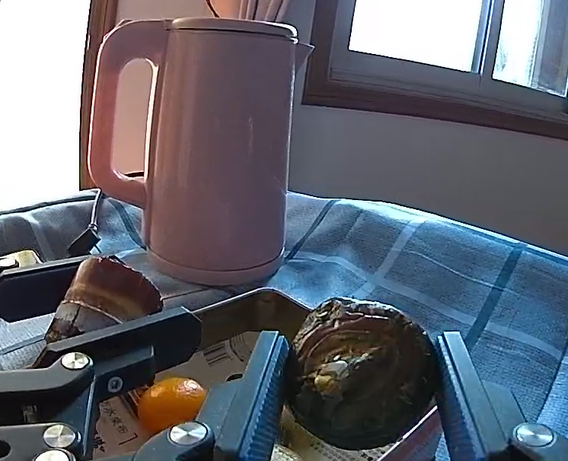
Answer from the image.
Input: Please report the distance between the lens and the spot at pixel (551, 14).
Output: Roughly 139.9 cm from the viewpoint.
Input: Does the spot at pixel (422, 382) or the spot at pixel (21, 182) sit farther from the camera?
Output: That would be the spot at pixel (21, 182).
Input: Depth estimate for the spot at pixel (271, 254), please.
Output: 43.5 cm from the camera.
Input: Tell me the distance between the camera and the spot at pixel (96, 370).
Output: 11.2 cm.
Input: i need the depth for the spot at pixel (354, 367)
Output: Looks like 9.9 cm.
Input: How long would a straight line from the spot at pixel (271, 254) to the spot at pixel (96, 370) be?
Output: About 32.5 cm.
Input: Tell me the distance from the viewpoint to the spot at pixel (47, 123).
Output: I'd estimate 102.4 cm.
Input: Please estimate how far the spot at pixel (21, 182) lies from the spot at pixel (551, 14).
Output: My estimate is 182.3 cm.
